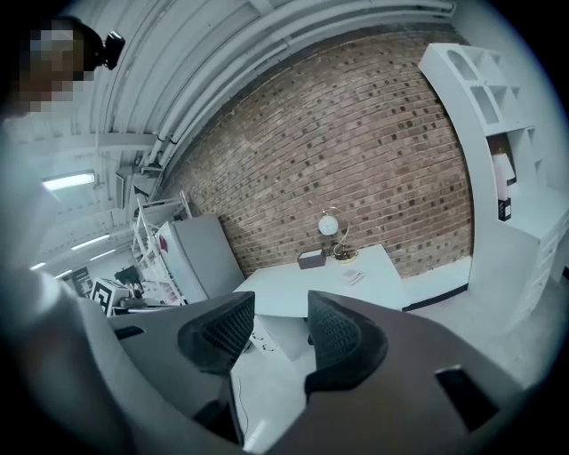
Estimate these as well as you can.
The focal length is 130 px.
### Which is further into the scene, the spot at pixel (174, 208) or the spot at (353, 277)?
The spot at pixel (174, 208) is the more distant one.

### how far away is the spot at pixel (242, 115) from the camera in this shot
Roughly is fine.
Maybe 104 cm.

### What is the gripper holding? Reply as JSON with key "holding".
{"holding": null}

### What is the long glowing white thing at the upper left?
It is a ceiling light.

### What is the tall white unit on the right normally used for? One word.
Storage

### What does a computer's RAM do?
RAM temporarily holds the data and programs a computer is currently using.

